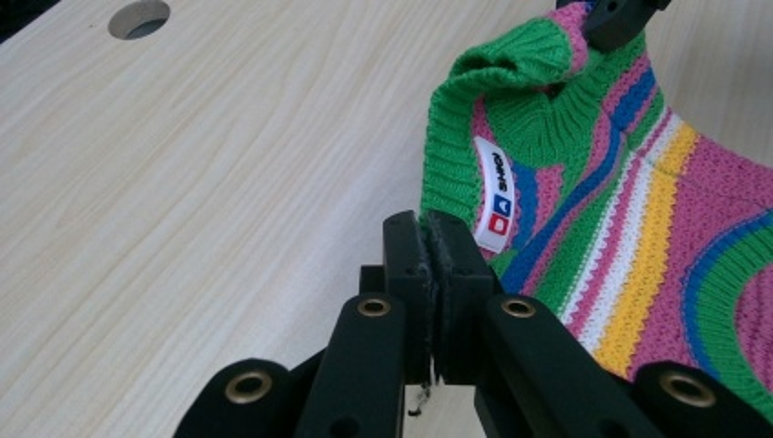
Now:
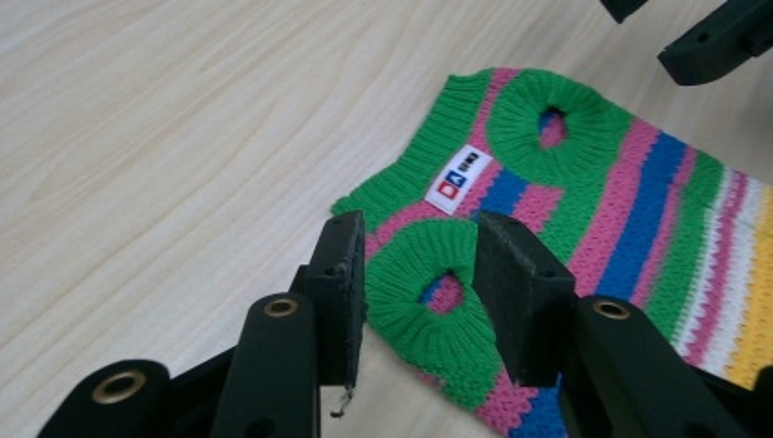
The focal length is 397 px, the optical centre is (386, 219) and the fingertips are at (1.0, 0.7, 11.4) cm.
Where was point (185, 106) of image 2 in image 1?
[163, 137]
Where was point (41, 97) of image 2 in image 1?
[52, 150]
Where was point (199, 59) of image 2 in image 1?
[170, 98]
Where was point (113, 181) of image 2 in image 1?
[117, 203]
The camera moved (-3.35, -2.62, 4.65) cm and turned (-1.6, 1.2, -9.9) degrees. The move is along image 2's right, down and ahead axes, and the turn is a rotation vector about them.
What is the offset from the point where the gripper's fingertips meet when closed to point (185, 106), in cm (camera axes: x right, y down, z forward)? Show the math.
Match in image 1: (163, 137)
Lens distortion: small
With the camera's turn undone = (163, 137) rotated by (1.6, -1.2, 9.9) degrees = (169, 86)
Parallax in y = 86 - 106 = -20 px
Pixels from centre = 86 - 219 = -133 px
Depth = (focal length * move down - pixels from centre * move ahead) / parallax = (397 * (-2.62) - (-133) * 4.65) / (-20) = (-1040.14 - (-618.45)) / (-20) = -421.69 / (-20) = 21.1 cm
Right of the camera = (x - centre x) * depth / focal length = (185 - 386) * 21.1 / 397 = -10.7 cm
Down from the camera = (y - centre y) * depth / focal length = (106 - 219) * 21.1 / 397 = -6.0 cm
Offset = (right, down, depth) - fingertips = (-10.7, -6.0, 21.1) - (1.0, 0.7, 11.4) = (-11.7, -6.7, 9.7) cm
Is that point where the fingertips would close? no
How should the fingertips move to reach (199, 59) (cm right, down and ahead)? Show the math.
Match in image 1: (170, 98)
Lens distortion: small
With the camera's turn undone = (170, 98) rotated by (1.6, -1.2, 9.9) degrees = (182, 47)
Parallax in x = 182 - 199 = -17 px
Pixels from centre = 182 - 386 = -204 px
Depth = (focal length * move right - pixels from centre * move ahead) / parallax = (397 * (-3.35) - (-204) * 4.65) / (-17) = (-1329.95 - (-948.6)) / (-17) = -381.35 / (-17) = 22.4 cm
Right of the camera ~ -10.7 cm
Down from the camera ~ -9.1 cm
Offset = (right, down, depth) - fingertips = (-10.7, -9.1, 22.4) - (1.0, 0.7, 11.4) = (-11.7, -9.8, 11.0) cm
Is that point where the fingertips would close? no
